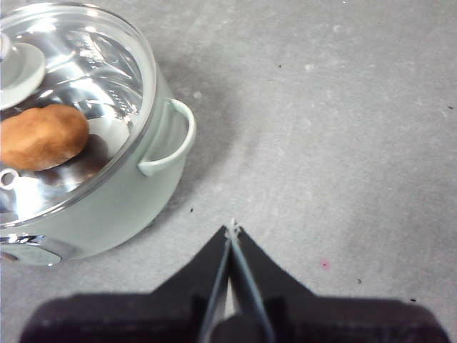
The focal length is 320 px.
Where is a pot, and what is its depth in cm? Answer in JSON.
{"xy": [76, 209], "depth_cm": 25.5}
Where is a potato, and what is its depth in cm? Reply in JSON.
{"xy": [43, 137], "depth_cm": 31.3}
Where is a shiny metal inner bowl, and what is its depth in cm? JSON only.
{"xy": [98, 58], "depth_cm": 35.3}
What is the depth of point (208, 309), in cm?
7.4
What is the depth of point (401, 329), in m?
0.053
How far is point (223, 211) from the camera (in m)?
0.377
